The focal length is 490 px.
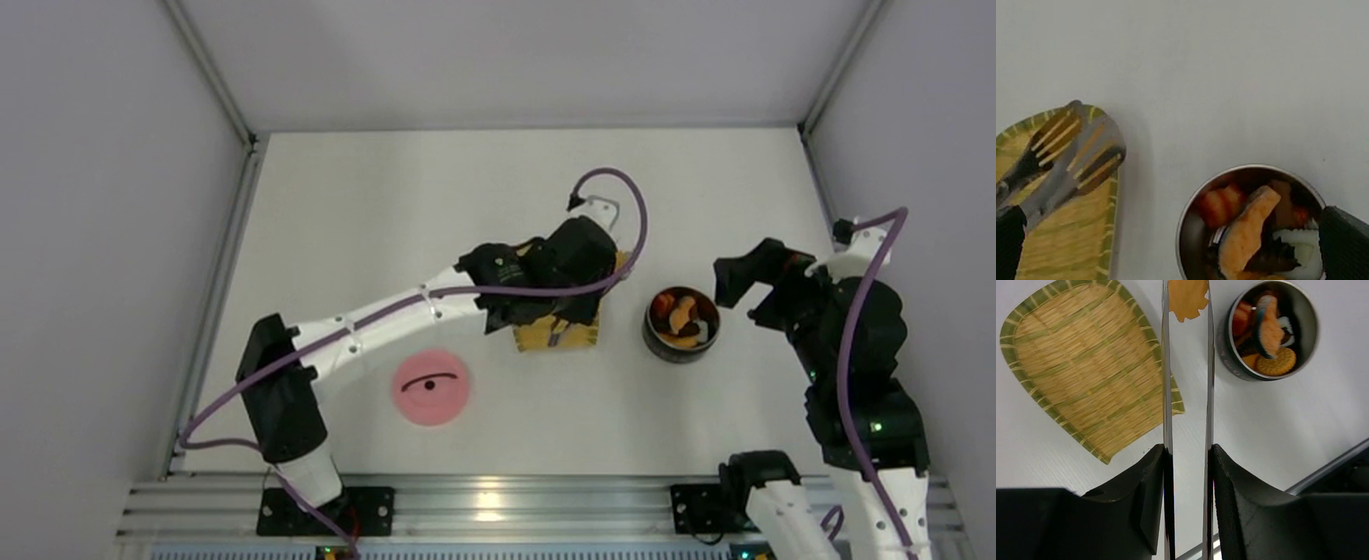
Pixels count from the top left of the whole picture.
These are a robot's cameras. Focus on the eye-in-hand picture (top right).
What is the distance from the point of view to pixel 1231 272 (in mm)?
352

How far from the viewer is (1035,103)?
583mm

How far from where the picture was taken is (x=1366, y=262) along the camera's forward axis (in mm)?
113

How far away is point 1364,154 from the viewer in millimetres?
418

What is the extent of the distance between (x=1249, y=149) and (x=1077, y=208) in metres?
0.181

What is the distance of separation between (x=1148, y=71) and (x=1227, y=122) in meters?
0.117

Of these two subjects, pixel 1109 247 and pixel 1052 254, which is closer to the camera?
pixel 1109 247

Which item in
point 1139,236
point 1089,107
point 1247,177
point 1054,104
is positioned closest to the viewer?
point 1247,177

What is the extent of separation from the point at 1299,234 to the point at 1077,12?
15.97 inches

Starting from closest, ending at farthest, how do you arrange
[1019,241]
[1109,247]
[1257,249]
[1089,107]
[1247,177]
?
[1019,241], [1257,249], [1247,177], [1109,247], [1089,107]

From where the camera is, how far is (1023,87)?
23.68 inches

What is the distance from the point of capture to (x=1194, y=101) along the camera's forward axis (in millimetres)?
503

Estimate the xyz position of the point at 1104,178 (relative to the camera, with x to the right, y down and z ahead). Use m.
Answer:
(-0.074, 0.037, 0.466)

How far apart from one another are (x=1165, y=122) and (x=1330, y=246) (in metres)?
0.375

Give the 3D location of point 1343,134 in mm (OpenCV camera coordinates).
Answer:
(141, -4, 431)

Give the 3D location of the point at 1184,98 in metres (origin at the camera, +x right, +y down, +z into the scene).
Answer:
(0.002, -0.043, 0.508)

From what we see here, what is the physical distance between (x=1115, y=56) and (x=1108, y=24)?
52mm

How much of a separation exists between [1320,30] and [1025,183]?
0.316m

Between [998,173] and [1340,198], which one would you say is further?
[998,173]

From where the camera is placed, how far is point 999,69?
0.632m

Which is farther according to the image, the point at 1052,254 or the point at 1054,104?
the point at 1054,104

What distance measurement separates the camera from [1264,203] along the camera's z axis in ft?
1.217

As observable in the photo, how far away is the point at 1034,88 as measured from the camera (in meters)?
0.594
